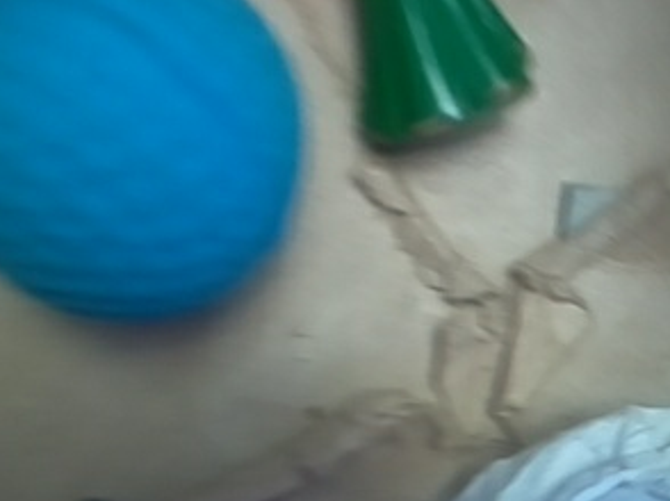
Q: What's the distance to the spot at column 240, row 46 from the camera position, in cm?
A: The spot at column 240, row 46 sits about 8 centimetres away.
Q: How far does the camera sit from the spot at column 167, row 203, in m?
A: Roughly 0.07 metres.
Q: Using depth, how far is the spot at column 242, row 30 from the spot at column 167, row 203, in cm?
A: Roughly 2 centimetres.
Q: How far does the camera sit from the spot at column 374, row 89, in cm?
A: That's 10 centimetres.
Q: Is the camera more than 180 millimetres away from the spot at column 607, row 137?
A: No.
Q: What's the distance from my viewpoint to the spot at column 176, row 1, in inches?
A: 3 inches or so.
